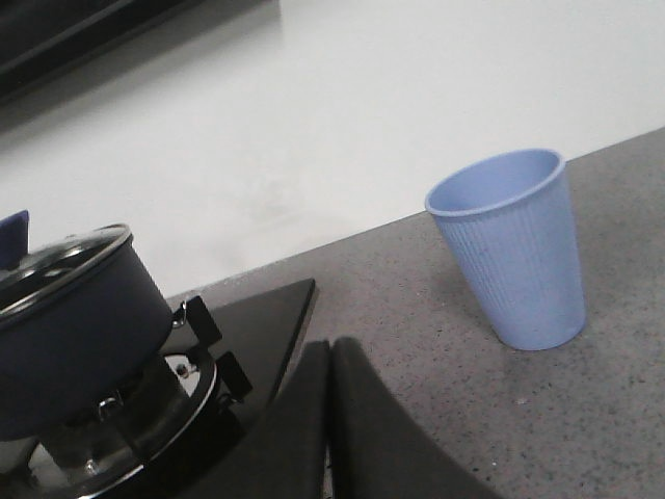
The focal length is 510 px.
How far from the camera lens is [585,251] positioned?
39.6 cm

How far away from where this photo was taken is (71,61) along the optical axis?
1.724 ft

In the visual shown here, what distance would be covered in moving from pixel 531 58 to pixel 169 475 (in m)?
0.493

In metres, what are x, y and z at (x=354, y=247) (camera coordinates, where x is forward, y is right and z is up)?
(0.589, 0.029, -0.012)

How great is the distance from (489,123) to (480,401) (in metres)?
0.343

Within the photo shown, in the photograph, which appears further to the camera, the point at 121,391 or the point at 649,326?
the point at 121,391

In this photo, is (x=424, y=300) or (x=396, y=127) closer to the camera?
(x=424, y=300)

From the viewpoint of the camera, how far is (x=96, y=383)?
0.345m

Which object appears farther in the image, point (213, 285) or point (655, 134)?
point (213, 285)

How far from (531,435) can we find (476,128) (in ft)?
1.204

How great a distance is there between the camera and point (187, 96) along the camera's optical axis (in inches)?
22.88

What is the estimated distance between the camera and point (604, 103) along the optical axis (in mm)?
530

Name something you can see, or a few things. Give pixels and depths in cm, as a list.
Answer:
- pale blue ribbed cup (514, 250): 28.1 cm
- grey speckled counter (436, 301): 41.9 cm

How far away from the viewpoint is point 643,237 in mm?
380

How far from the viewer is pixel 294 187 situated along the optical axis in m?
0.612

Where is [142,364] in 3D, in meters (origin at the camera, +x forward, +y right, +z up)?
(0.372, -0.135, -0.092)

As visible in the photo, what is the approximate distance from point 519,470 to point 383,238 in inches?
13.71

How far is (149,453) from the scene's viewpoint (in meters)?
0.369
